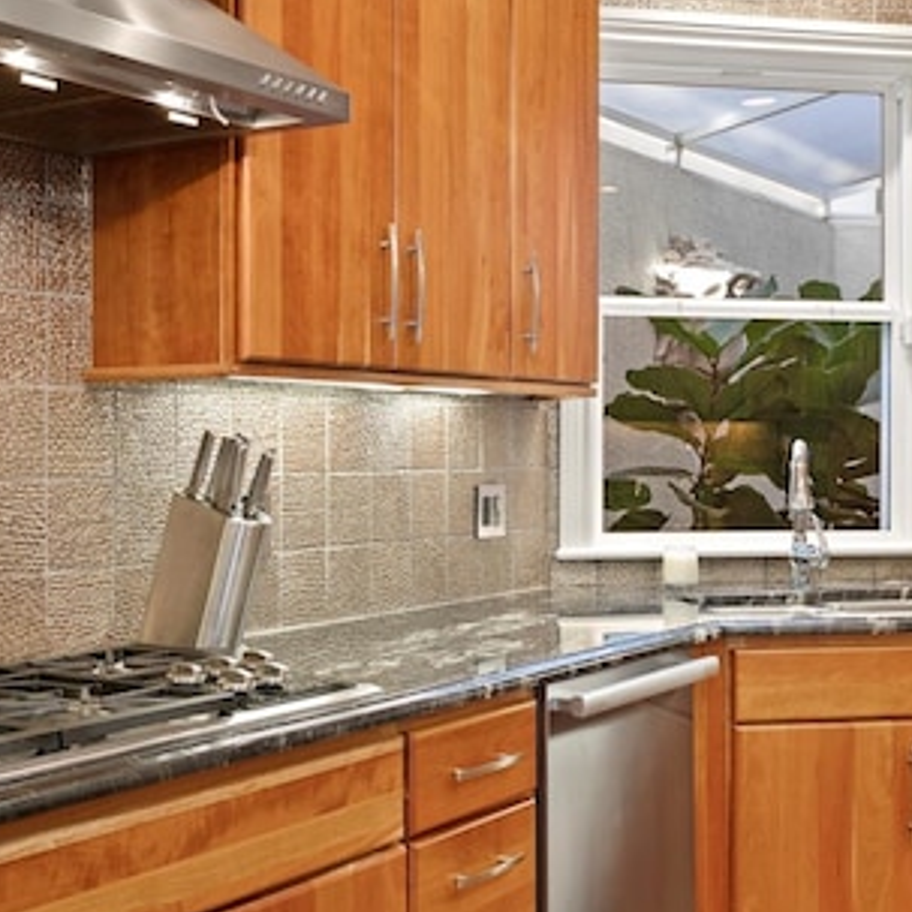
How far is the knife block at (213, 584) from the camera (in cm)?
253.5
